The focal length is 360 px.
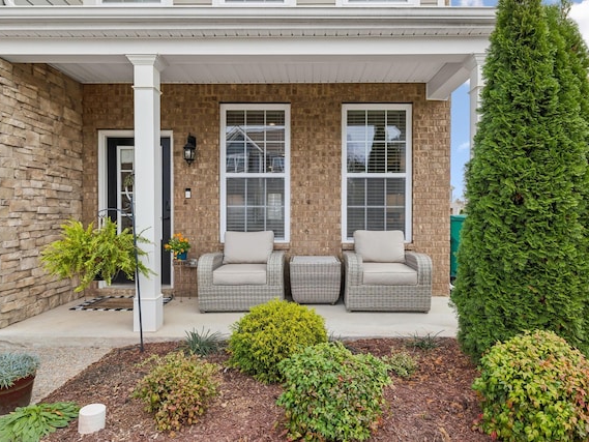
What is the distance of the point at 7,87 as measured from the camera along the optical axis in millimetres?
3652

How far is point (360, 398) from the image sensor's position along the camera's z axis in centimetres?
179

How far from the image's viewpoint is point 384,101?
486 centimetres

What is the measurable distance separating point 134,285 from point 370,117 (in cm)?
393

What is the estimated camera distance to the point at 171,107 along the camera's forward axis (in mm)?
4850

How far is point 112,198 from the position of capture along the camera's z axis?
5026 mm

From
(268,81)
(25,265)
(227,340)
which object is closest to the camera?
(227,340)

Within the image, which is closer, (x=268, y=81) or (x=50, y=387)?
(x=50, y=387)

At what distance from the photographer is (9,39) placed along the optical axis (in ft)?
11.5

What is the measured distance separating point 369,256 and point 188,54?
3.00 meters

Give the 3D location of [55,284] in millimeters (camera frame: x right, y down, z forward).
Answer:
(-2828, 747, 4351)

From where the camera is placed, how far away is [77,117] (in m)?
4.76

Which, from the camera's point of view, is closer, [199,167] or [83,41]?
[83,41]

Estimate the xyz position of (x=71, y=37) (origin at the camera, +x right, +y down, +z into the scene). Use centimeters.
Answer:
(-211, -174, 349)

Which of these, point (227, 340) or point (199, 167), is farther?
point (199, 167)

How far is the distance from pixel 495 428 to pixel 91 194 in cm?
504

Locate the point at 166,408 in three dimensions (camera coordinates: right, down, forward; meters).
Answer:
(-0.68, 0.99, 1.94)

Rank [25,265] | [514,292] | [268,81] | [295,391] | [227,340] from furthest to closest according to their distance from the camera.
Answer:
[268,81] > [25,265] > [227,340] > [514,292] > [295,391]

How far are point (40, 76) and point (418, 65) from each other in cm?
422

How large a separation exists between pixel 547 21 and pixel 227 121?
3.64m

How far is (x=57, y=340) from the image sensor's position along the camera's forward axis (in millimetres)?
3389

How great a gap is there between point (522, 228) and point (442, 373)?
1.13 metres

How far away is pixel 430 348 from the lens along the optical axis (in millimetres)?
2997
